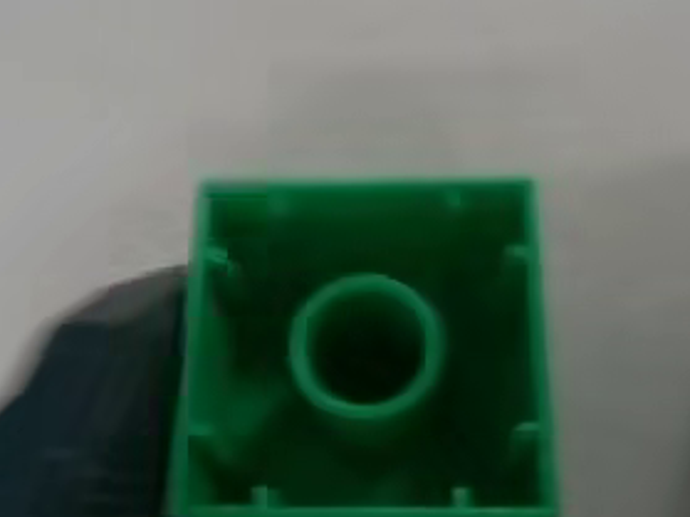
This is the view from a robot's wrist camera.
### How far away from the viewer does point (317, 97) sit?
12.8 centimetres, roughly.

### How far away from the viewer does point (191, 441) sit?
8.3 centimetres, roughly.

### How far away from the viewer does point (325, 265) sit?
9.8 centimetres, roughly.

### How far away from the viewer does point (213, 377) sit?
9.0 centimetres, roughly.

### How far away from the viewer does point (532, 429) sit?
8.5 centimetres, roughly.

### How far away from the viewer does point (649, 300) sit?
11.1 centimetres, roughly.

